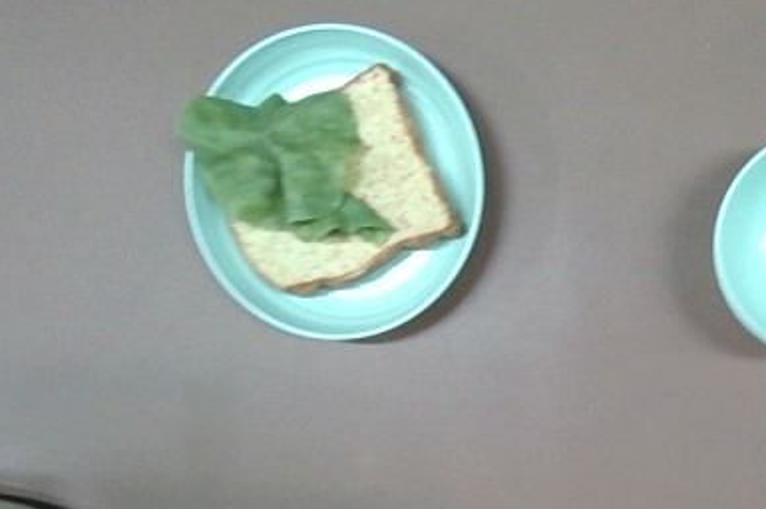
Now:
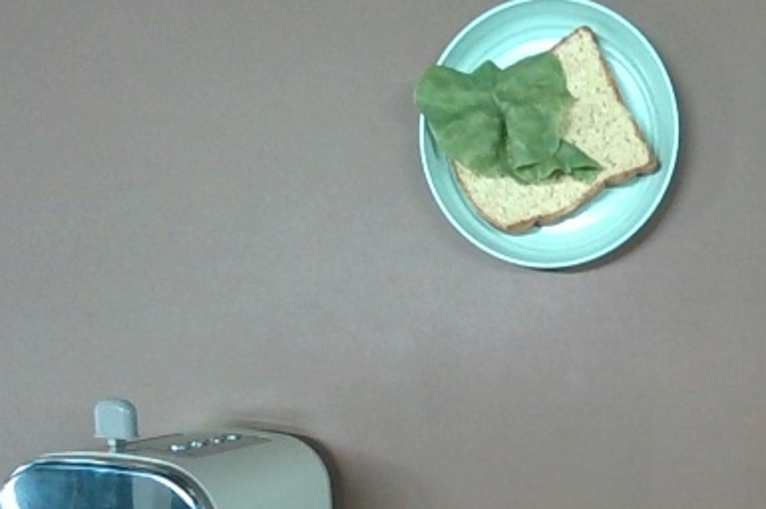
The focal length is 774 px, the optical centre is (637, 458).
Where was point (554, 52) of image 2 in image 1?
[344, 91]
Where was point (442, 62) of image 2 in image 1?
[215, 92]
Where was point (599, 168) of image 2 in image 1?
[391, 228]
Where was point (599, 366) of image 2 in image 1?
[393, 452]
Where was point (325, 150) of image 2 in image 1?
[86, 181]
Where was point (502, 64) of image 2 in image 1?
[290, 99]
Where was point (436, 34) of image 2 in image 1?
[219, 58]
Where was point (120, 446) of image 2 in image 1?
out of view
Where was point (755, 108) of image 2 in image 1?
[579, 171]
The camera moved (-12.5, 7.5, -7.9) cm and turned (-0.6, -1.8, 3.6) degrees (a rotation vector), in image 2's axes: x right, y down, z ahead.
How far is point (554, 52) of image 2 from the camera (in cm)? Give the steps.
Same point in image 1: (344, 91)
Lens distortion: small
With the camera's turn undone = (344, 91) rotated by (0.6, 1.8, -3.6) degrees = (348, 104)
Shift in x = 348 − 554 = -206 px
Pixels from centre = 348 − 637 = -289 px
Depth = (focal length × move right − pixels from centre × move ahead) ÷ shift = (774 × (-12.5) − (-289) × (-7.9)) ÷ (-206) = (-9675 − 2283.1) ÷ (-206) = -11958.1 ÷ (-206) = 58.0 cm
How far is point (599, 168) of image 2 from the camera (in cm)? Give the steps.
Same point in image 1: (391, 228)
Lens distortion: small
With the camera's turn undone = (391, 228) rotated by (0.6, 1.8, -3.6) degrees = (403, 236)
Shift in x = 403 − 599 = -196 px
Pixels from centre = 403 − 637 = -234 px
Depth = (focal length × move right − pixels from centre × move ahead) ÷ shift = (774 × (-12.5) − (-234) × (-7.9)) ÷ (-196) = (-9675 − 1848.6) ÷ (-196) = -11523.6 ÷ (-196) = 58.8 cm
